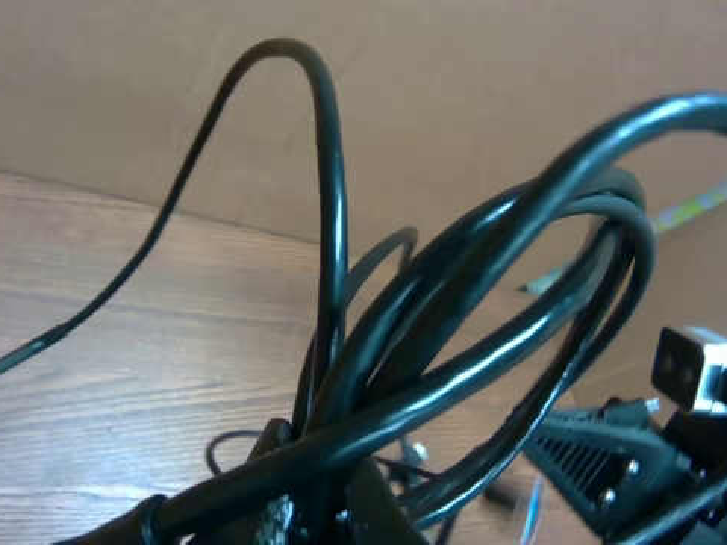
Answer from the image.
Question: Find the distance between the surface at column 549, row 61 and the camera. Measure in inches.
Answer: About 23.6 inches

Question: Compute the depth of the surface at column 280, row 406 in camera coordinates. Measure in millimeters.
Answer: About 653 millimeters

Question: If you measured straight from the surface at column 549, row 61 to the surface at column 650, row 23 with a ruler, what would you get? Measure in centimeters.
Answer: About 11.1 centimeters

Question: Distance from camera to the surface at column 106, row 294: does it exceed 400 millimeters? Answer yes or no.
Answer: Yes

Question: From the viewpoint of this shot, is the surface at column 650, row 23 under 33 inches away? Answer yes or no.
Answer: Yes

